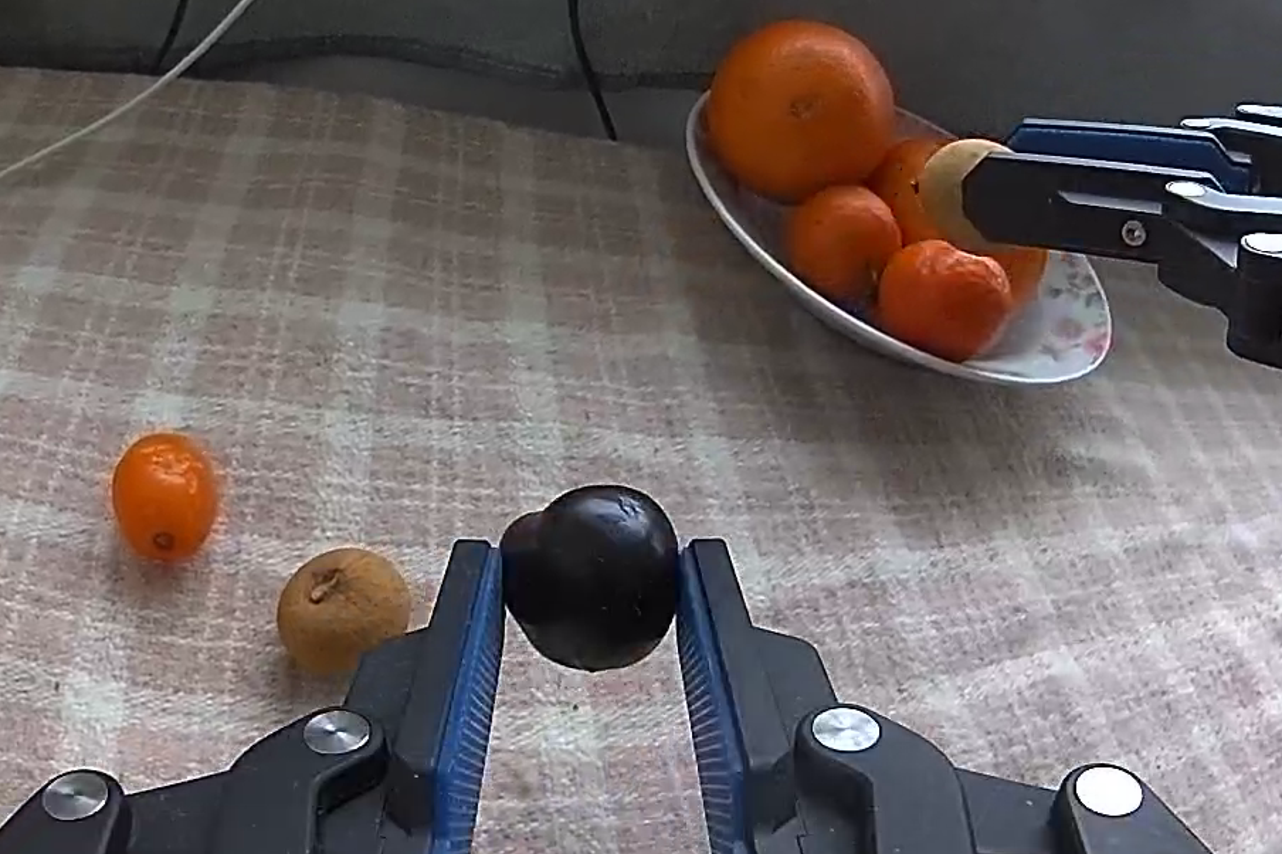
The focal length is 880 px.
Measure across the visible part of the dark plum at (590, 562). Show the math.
Real size: about 2.6 cm
Opposite edges: (590, 485), (590, 671)
Size in the image = 671 - 485 = 186 px
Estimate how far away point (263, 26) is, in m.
0.310
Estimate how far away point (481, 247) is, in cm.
27.1
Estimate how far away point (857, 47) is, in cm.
27.1
